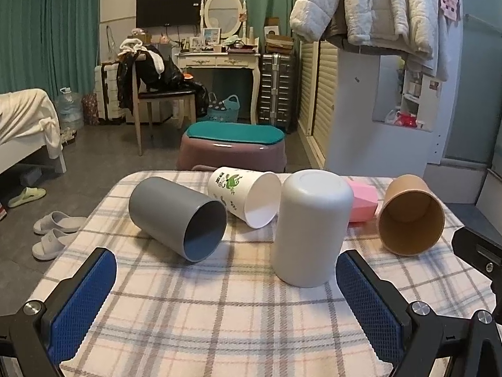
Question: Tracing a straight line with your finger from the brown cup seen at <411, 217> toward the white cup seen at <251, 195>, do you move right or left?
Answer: left

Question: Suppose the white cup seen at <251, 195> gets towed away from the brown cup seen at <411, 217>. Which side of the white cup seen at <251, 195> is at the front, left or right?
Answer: left

